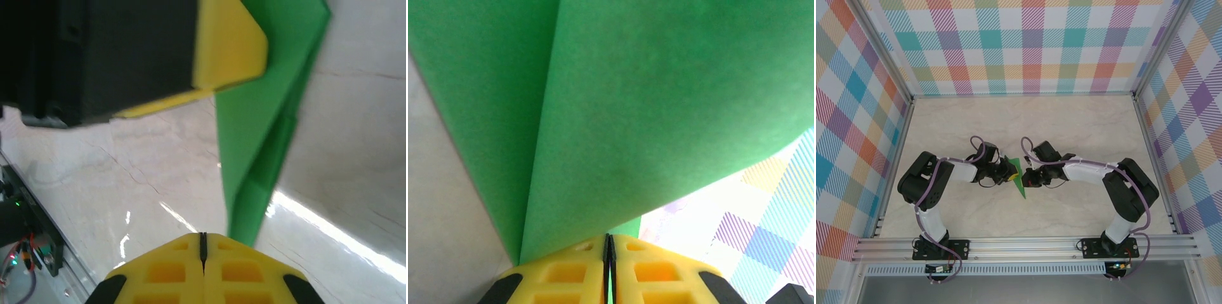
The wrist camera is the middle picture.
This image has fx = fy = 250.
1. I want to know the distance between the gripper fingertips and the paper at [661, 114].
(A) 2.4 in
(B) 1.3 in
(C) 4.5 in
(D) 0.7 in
(A) 2.4 in
